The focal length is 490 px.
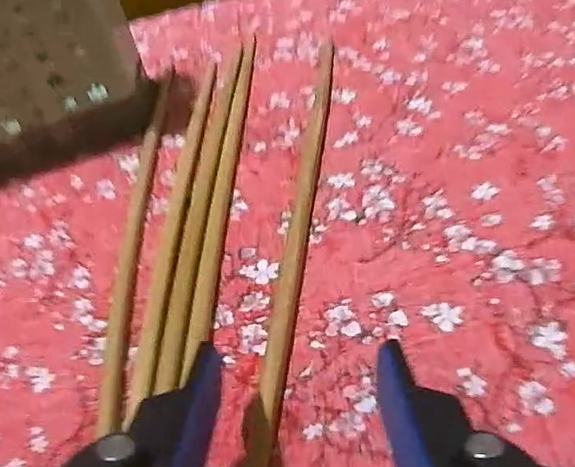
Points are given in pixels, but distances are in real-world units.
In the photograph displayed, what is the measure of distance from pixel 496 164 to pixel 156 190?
0.15 metres

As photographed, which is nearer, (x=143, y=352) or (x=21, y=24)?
(x=143, y=352)

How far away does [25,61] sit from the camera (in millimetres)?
203

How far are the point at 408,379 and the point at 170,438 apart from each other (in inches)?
2.00

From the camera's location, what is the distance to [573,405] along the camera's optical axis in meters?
0.12

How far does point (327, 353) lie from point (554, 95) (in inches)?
6.99

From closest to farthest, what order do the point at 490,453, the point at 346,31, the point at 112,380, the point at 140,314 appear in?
the point at 490,453
the point at 112,380
the point at 140,314
the point at 346,31

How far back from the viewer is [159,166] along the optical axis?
0.23 m

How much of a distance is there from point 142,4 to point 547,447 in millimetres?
1416

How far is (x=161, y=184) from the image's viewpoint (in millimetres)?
218

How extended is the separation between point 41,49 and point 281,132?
4.92 inches

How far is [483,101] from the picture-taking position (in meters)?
0.22

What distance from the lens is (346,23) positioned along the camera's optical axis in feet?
0.96

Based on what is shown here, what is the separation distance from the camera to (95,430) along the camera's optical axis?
0.14 m

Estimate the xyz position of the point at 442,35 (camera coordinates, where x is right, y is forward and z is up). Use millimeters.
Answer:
(93, 268, 120)

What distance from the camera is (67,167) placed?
0.24m

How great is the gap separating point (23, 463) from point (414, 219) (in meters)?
0.17

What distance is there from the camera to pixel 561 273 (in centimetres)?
15.1

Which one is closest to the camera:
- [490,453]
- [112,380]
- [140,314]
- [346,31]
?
[490,453]

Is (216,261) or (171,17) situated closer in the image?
(216,261)

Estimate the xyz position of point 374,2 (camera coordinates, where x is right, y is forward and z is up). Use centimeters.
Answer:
(6.0, 30.8, 16.0)

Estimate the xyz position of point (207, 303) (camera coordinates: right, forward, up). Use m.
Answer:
(-0.028, 0.166, -0.024)

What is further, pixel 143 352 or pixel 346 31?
pixel 346 31
